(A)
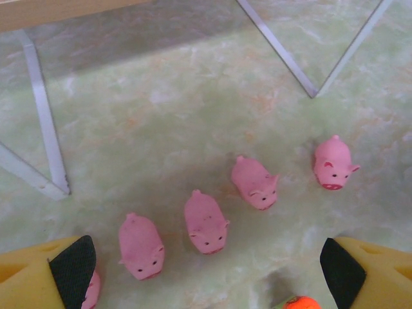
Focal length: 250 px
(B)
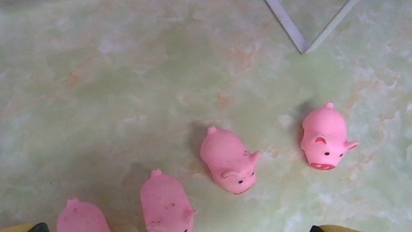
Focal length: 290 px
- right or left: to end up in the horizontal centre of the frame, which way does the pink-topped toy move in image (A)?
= left
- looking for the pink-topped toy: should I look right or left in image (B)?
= right
